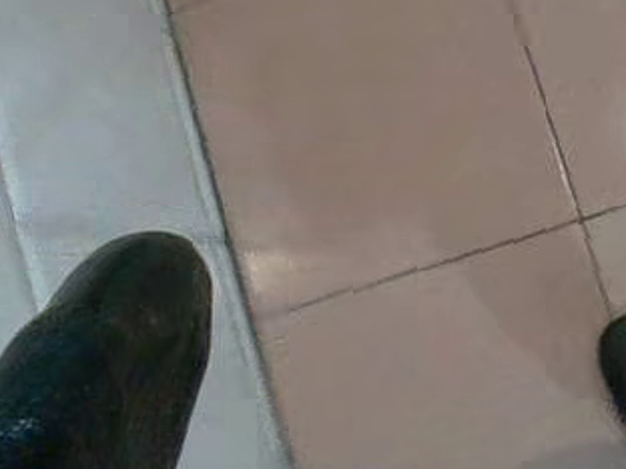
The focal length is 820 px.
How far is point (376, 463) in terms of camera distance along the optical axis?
0.672m

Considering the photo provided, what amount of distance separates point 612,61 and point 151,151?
14.27 inches

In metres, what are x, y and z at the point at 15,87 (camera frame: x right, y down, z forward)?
(-0.168, -0.084, 0.498)

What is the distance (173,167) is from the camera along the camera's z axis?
0.670 m

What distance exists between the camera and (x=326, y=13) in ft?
2.323

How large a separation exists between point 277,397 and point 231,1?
34.6 cm

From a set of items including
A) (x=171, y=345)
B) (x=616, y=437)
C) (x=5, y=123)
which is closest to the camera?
(x=171, y=345)

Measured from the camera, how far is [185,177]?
0.684m

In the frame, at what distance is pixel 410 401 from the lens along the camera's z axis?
0.666 m

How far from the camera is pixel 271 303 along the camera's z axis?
0.709 metres

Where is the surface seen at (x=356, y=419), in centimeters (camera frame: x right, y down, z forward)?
(3.6, 15.3, 68.0)

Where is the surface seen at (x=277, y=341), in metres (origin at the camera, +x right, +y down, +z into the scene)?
(-0.028, 0.090, 0.706)

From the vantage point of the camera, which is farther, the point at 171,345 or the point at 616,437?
the point at 616,437

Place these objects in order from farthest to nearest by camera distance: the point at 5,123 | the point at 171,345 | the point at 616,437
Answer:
1. the point at 616,437
2. the point at 5,123
3. the point at 171,345

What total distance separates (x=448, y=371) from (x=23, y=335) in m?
0.601

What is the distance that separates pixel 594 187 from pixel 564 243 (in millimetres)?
50

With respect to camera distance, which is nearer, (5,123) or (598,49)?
(5,123)

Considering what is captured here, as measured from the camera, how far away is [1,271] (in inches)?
17.24

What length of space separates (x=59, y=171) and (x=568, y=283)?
0.375 m

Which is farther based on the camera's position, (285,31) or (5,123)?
(285,31)

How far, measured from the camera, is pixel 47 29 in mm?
549

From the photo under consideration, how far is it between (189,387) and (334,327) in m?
0.594

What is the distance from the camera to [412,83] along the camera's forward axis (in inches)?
26.73
